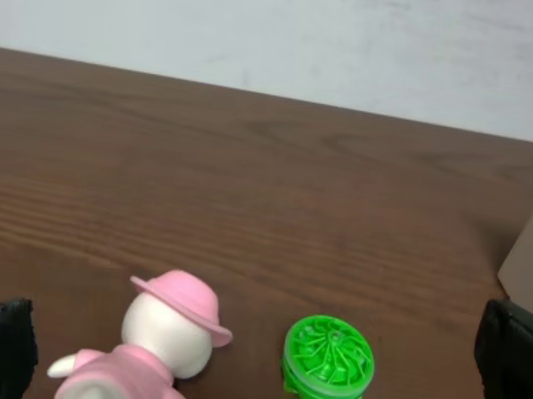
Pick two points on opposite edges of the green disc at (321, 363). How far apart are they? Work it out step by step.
True size ≈ 5.0 cm
Edges: (282, 358), (373, 371)
Size in the image = √((373 - 282)² + (371 - 358)²) = 92 px
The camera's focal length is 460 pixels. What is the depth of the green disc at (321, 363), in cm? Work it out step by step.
Distance from the camera = focal length × true size / size in the image = 460 × 5.0 / 92 = 25.0 cm
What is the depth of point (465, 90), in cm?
57.6
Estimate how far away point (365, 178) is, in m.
0.47
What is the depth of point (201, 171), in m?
0.44
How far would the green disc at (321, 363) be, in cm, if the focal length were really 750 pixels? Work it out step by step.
Distance from the camera = focal length × true size / size in the image = 750 × 5.0 / 92 = 40.8 cm
